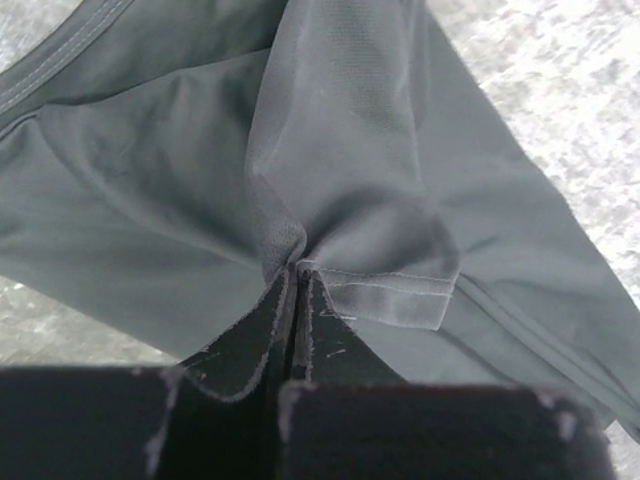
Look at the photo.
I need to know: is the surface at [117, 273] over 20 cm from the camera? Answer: yes
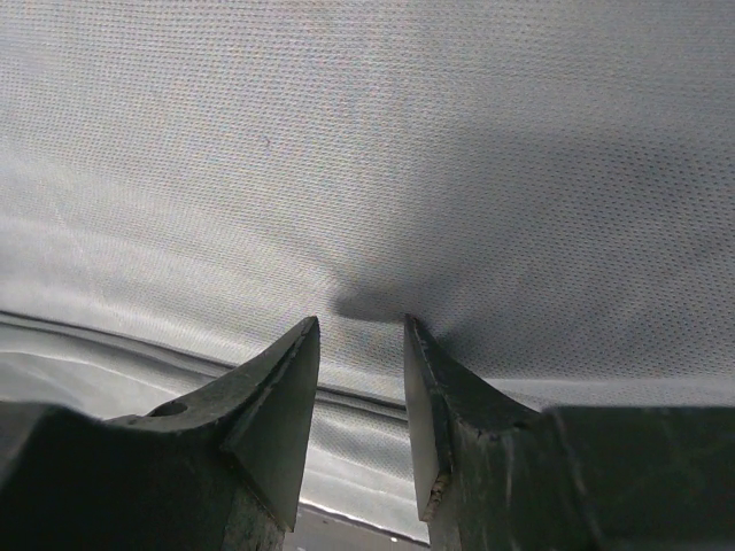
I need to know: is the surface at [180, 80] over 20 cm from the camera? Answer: no
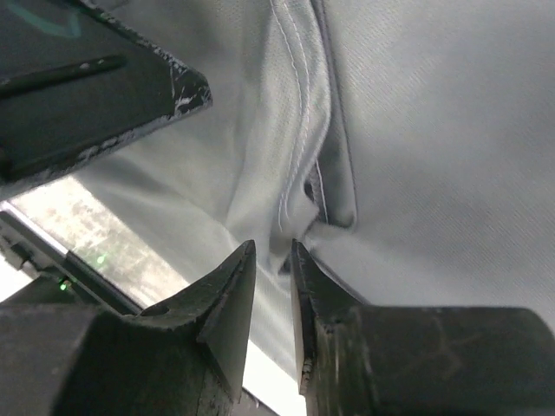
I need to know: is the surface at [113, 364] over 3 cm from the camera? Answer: yes
